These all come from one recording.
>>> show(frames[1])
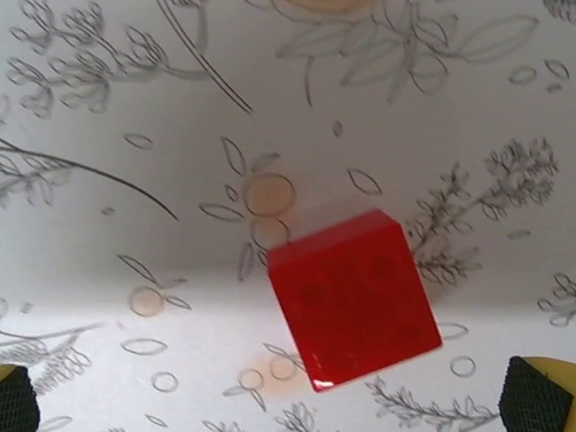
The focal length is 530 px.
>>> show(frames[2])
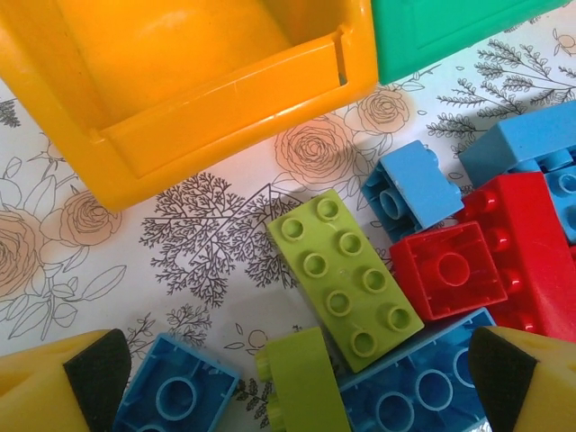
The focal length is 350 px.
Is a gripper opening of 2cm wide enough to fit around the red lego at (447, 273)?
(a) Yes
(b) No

(b)

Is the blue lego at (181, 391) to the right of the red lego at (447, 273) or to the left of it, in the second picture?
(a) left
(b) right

(a)

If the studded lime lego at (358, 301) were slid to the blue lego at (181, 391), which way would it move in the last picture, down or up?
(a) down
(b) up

(a)

